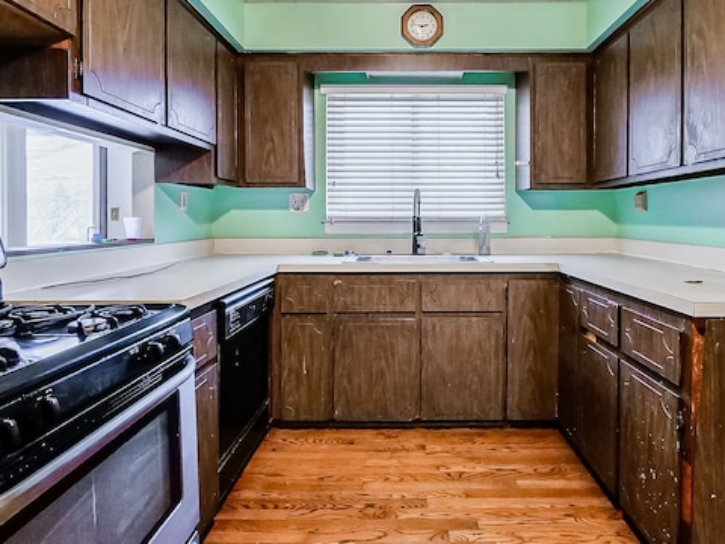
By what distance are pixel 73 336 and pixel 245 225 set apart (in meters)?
2.27

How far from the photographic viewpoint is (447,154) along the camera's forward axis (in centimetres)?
340

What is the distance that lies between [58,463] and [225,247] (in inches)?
99.5

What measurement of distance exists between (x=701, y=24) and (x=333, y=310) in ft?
6.95

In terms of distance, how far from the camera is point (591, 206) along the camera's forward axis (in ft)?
10.9

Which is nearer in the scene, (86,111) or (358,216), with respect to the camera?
(86,111)

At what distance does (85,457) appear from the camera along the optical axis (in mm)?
1168

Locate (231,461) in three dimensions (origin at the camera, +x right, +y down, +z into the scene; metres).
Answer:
(-0.53, 0.78, 2.31)

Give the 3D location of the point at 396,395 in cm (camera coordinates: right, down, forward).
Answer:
(19, 67, 293)

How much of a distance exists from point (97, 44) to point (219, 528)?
176 centimetres

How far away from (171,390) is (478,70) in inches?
97.6

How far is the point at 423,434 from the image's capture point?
2883 mm

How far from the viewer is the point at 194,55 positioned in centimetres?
250

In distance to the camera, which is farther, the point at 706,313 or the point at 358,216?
the point at 358,216

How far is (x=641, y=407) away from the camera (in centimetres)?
181

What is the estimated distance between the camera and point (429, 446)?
2.74 meters

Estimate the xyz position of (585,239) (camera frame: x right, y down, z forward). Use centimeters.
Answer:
(146, -21, 333)

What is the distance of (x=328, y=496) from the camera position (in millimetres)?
2306

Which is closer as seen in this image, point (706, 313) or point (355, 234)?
point (706, 313)

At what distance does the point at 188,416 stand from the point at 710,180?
7.75 feet

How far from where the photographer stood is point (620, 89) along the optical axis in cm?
261

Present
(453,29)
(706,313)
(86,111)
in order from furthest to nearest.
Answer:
(453,29)
(86,111)
(706,313)

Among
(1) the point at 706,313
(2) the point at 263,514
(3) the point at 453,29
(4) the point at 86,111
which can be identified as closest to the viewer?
(1) the point at 706,313
